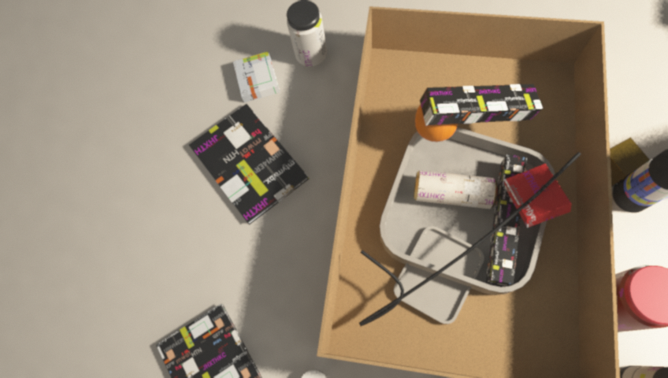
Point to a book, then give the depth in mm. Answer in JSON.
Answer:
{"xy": [248, 163], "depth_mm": 886}

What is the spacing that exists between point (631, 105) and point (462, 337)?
0.53 metres

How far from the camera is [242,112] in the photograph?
0.92 m

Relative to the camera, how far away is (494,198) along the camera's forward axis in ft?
2.57

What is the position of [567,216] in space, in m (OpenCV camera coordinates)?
(0.402, 0.048, 0.815)

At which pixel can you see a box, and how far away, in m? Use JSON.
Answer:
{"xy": [256, 77], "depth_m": 0.932}

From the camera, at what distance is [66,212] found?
0.90 m

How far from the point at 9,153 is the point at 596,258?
109.0 centimetres

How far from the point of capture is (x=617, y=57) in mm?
912

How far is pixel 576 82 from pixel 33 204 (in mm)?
1056

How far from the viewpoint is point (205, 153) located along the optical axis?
90.0 centimetres

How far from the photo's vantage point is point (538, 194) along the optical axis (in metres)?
0.73

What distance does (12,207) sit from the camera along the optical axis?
2.981 ft

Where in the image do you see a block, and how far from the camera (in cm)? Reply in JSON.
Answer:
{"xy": [625, 160], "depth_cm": 78.9}

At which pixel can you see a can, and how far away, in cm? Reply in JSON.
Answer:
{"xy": [455, 189], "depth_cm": 79.0}

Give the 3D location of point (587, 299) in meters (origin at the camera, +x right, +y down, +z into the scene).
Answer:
(0.393, 0.172, 0.736)

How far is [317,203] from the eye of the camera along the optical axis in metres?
0.86

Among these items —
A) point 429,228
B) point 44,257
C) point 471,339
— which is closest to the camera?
point 471,339

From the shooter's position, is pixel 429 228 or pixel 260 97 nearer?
pixel 429 228

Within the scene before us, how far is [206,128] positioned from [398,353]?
548mm
